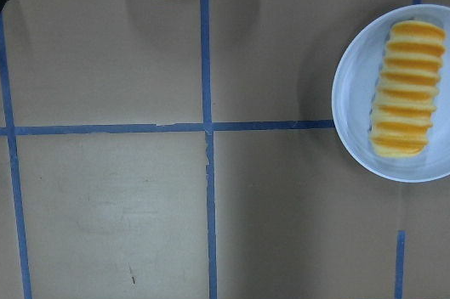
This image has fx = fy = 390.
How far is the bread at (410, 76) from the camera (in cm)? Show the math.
Actual span ~ 15.0 cm
Edges: (392, 157), (423, 21)
Span in pixels = sqrt((423 - 392)**2 + (157 - 21)**2) = 139 px
Depth = focal length * actual span / span in pixels = 390 * 15.0 / 139 = 42.1 cm
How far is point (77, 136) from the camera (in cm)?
48.0
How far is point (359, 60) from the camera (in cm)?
45.8
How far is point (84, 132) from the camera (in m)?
0.48
